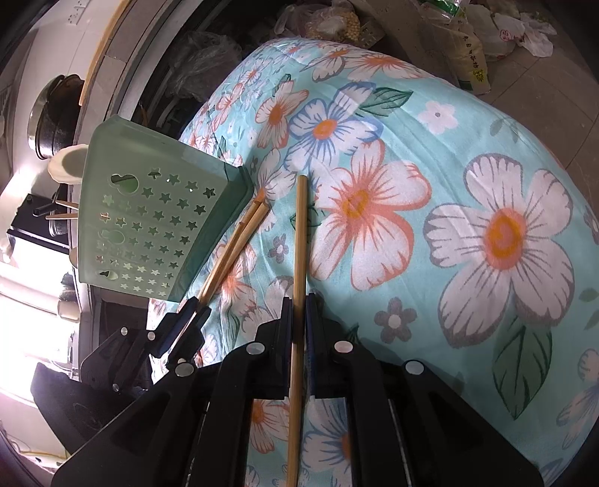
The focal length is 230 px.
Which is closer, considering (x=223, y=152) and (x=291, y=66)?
(x=291, y=66)

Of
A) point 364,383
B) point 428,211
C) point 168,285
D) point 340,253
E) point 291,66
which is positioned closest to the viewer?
point 364,383

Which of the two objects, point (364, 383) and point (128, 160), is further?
point (128, 160)

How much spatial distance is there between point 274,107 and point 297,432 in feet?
0.764

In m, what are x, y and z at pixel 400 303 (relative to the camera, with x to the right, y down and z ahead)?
(0.040, 0.022, 0.081)

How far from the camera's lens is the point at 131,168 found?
13.0 cm

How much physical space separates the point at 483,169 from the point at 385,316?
0.072 meters

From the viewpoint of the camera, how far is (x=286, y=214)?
142 millimetres

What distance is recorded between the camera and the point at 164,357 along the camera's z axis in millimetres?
262

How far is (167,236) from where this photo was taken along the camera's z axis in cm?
18.7

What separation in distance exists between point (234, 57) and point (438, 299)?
60.9 cm

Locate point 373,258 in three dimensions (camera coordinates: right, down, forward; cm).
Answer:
(3.3, 0.5, 9.4)

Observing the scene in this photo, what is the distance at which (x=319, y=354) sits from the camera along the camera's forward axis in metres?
0.077

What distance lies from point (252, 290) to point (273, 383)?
0.090 m

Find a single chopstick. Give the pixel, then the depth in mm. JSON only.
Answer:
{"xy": [300, 240], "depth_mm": 123}

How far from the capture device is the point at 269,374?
0.071 m

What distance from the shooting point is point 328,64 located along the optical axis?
0.461 ft

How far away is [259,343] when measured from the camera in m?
0.082
